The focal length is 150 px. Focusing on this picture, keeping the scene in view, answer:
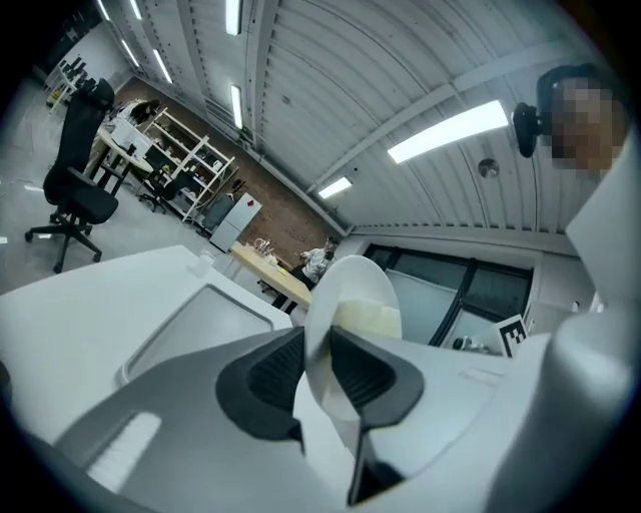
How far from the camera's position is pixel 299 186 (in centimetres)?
394.2

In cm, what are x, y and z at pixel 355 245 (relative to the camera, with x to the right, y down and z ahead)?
(93.2, -26.6, 393.0)

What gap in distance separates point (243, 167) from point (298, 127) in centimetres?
207.2

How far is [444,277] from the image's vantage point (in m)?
2.05

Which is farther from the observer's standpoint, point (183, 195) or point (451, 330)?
point (183, 195)

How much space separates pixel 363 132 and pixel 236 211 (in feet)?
9.64

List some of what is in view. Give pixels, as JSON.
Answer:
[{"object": "food", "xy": [369, 319]}, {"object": "plate", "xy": [351, 286]}]

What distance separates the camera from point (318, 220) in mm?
4393

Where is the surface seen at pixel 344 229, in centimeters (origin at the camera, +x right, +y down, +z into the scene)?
(72.0, -77.8, 442.4)

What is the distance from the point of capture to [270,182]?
3748 mm

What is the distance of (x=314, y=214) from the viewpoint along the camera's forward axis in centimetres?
432.5

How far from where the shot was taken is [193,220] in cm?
295.8

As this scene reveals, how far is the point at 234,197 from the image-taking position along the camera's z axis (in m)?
3.32

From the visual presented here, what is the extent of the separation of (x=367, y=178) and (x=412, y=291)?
211.0cm

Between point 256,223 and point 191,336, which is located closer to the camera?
point 191,336

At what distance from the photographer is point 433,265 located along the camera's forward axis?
2.32 m

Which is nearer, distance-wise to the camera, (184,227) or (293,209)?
(184,227)

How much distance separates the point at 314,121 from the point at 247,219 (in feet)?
8.00
